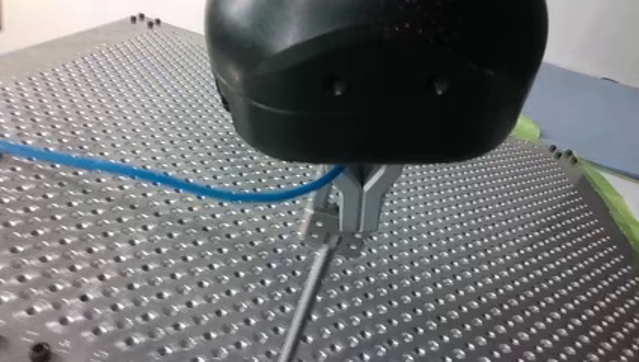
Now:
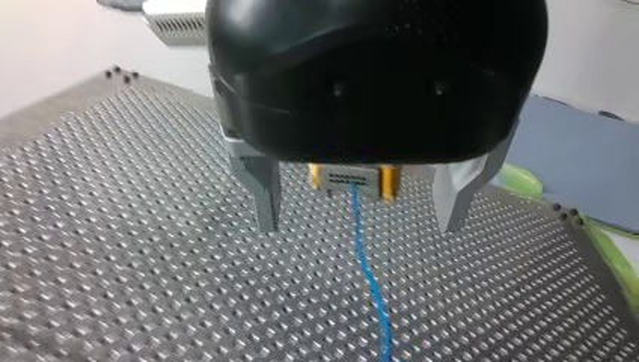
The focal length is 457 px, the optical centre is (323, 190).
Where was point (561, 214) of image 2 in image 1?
[556, 154]
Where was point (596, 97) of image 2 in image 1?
[599, 64]
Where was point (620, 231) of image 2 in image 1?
[616, 173]
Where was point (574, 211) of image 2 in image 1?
[569, 152]
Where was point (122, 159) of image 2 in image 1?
[150, 79]
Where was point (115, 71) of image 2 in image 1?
[139, 17]
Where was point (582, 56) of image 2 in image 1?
[585, 23]
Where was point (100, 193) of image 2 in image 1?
[132, 100]
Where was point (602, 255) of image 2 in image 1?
[593, 186]
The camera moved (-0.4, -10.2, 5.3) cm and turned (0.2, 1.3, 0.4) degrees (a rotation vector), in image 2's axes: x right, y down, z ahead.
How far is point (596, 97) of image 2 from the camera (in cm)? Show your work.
Same point in image 1: (599, 64)
Lens distortion: small
Corrected for the turn = (599, 64) rotated by (-0.2, -1.3, -0.4) degrees = (584, 66)
Parallax in y = 66 - 97 = -31 px
Pixels from centre = 66 - 190 = -124 px
Depth = (focal length · move down - pixels from centre · move ahead) / parallax = (457 · (-10.2) - (-124) · 5.3) / (-31) = (-4661.4 - (-657.2)) / (-31) = -4004.2 / (-31) = 129.2 cm
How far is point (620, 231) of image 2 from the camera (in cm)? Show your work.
Same point in image 1: (616, 173)
Lens distortion: small
Corrected for the turn = (616, 173) rotated by (-0.2, -1.3, -0.4) degrees = (601, 173)
Parallax in y = 173 - 231 = -58 px
Pixels from centre = 173 - 190 = -17 px
Depth = (focal length · move down - pixels from centre · move ahead) / parallax = (457 · (-10.2) - (-17) · 5.3) / (-58) = (-4661.4 - (-90.1)) / (-58) = -4571.3 / (-58) = 78.8 cm
